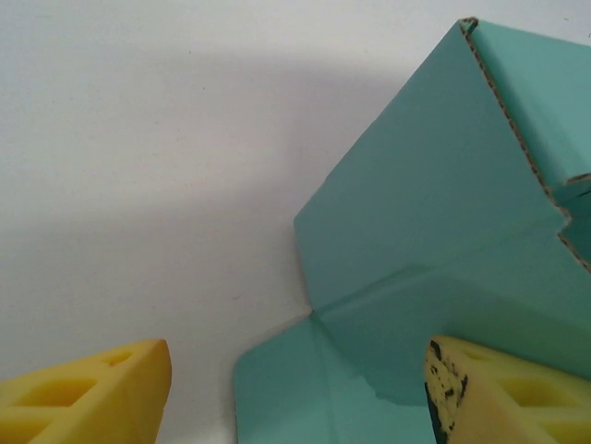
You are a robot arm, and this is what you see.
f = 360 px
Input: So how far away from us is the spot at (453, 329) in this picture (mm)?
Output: Approximately 89mm.
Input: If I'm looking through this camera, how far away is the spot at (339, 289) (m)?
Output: It's about 0.124m away.
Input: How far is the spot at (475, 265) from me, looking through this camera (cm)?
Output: Close to 7.4cm.
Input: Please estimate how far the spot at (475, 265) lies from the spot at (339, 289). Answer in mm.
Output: ~56mm
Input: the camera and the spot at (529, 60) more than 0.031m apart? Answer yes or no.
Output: Yes
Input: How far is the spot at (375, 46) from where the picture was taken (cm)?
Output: About 22.1cm.
